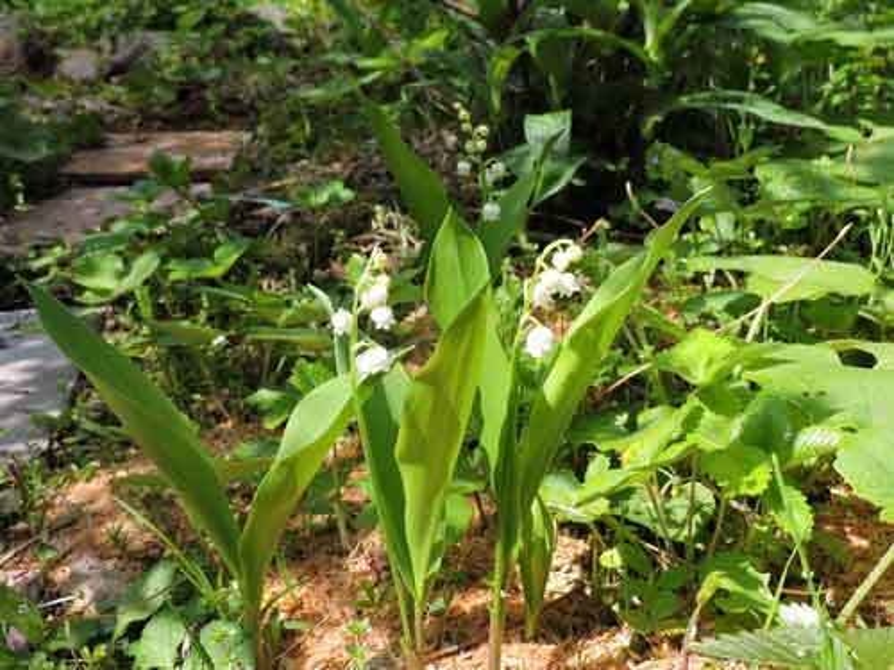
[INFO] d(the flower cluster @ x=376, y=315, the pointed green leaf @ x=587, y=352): 8 cm
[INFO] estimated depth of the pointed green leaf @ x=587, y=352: 49 cm
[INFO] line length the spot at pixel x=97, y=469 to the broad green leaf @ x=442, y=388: 32 cm
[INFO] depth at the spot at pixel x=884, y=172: 75 cm
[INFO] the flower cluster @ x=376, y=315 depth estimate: 50 cm
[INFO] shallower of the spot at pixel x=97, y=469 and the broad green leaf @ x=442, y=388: the broad green leaf @ x=442, y=388
